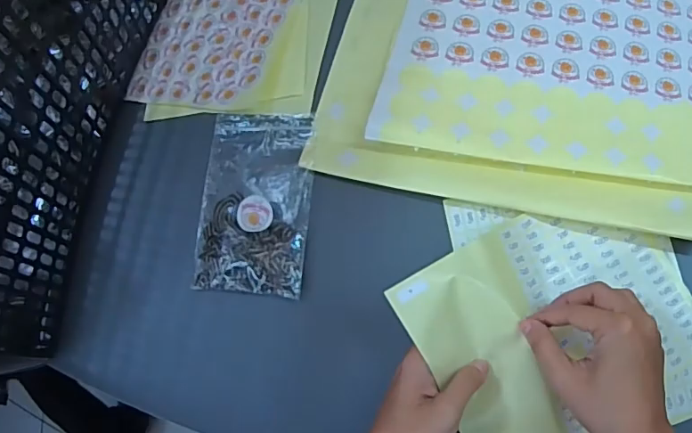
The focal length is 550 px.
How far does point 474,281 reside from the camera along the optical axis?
347mm

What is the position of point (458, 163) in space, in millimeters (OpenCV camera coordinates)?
(86, -40, 415)

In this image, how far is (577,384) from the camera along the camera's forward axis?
29.3cm

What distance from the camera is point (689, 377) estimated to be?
33.5 cm

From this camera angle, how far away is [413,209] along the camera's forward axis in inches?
16.51

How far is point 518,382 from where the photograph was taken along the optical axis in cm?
35.0

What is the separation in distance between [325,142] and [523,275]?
0.619ft

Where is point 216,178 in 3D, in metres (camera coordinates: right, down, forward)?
(-0.111, -0.030, 0.459)

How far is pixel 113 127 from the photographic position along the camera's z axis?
50.5 cm

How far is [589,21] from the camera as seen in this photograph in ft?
1.390

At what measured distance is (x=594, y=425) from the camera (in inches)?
11.15

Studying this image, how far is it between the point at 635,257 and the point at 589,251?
0.037 m

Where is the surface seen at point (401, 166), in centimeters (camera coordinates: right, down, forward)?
(4.3, -3.8, 42.4)

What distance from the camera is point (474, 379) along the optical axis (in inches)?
13.40

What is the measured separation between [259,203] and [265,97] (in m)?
0.098
